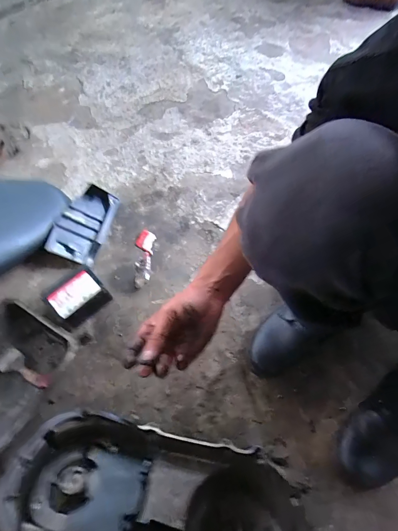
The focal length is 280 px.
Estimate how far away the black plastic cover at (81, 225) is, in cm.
72.1
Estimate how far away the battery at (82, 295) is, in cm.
60.1
